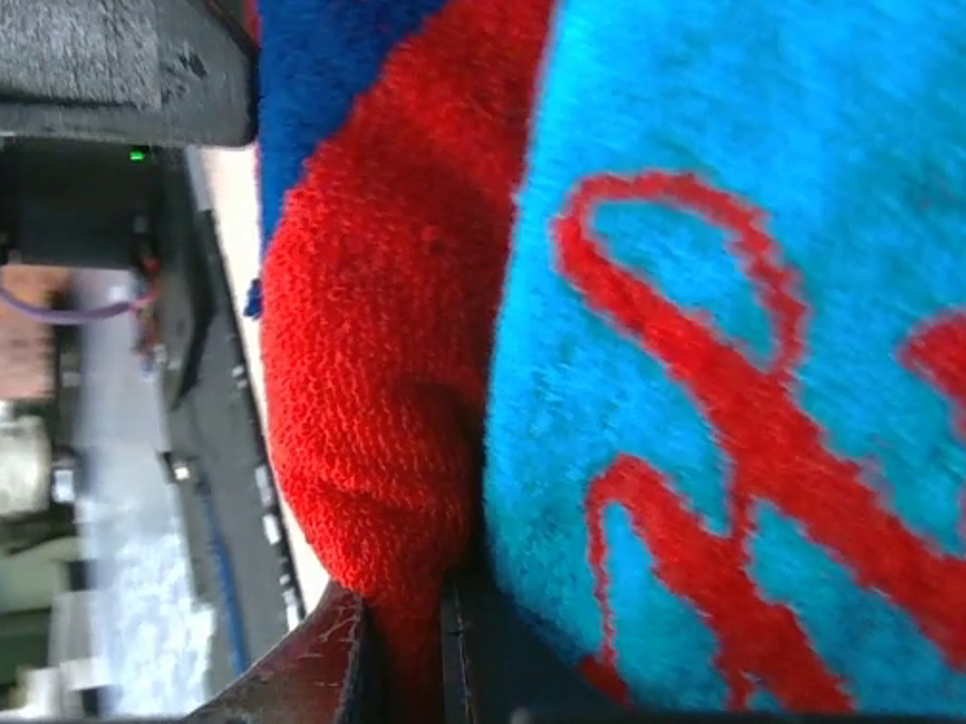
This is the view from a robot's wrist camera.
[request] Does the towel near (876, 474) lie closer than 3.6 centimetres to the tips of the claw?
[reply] No
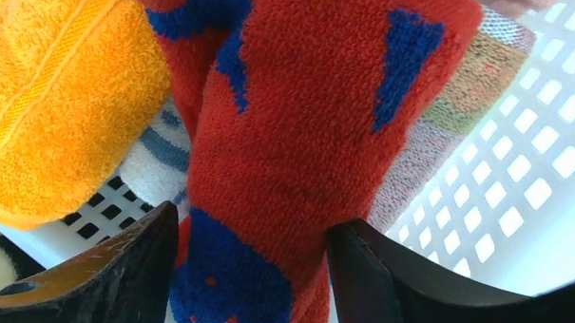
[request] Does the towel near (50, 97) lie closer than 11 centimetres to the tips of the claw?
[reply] Yes
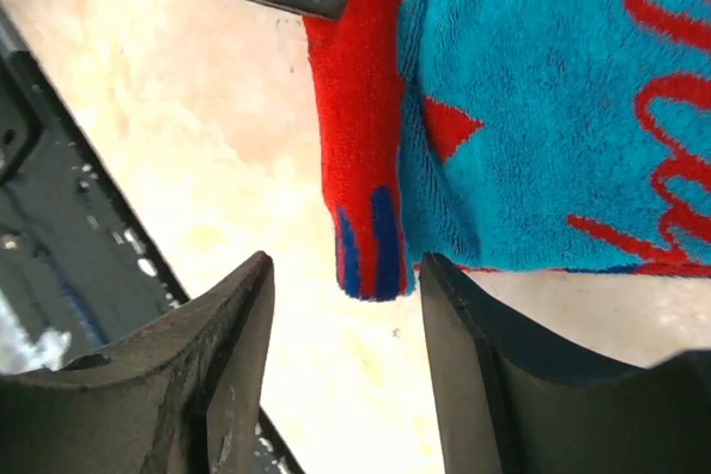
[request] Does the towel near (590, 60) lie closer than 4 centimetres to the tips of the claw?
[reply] No
